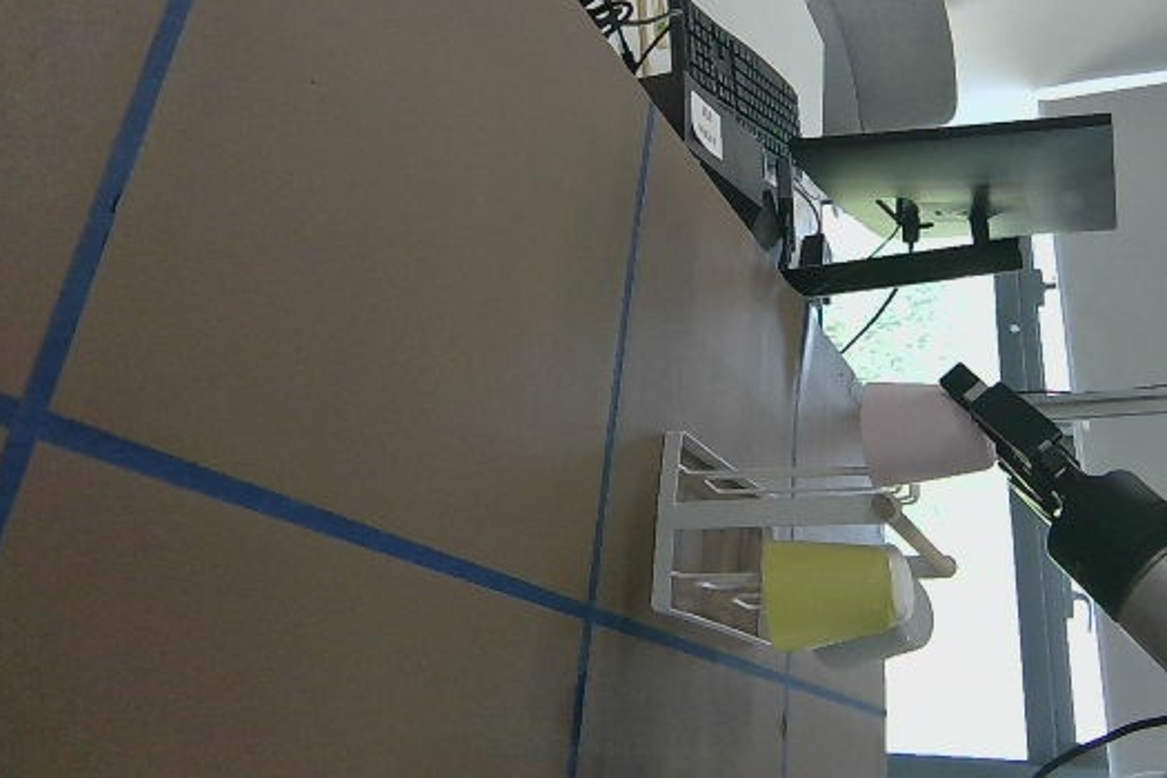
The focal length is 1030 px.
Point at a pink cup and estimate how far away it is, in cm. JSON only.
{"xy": [919, 432], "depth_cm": 78.4}
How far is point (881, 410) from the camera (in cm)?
79.1
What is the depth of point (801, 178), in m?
1.54
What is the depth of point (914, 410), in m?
0.79
